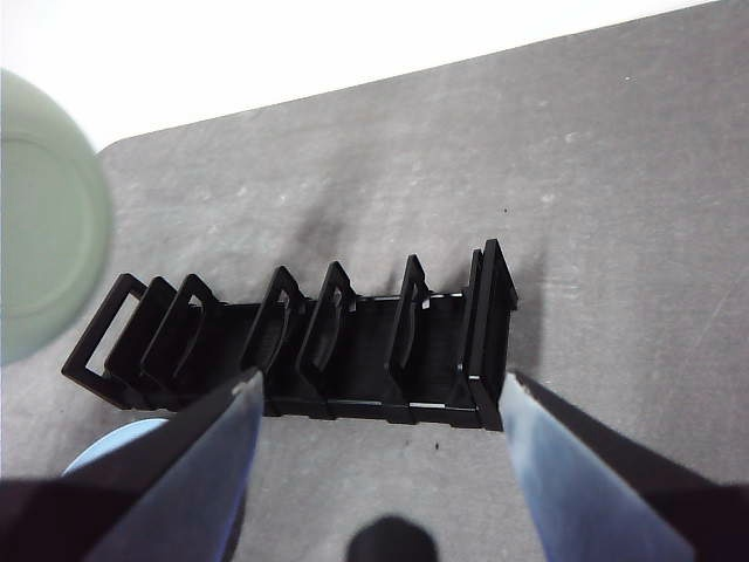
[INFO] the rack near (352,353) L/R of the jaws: Left.
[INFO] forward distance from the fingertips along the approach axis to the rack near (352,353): 28.9 centimeters.
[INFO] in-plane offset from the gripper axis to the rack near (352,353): Left by 2.6 centimeters, then down by 15.3 centimeters.
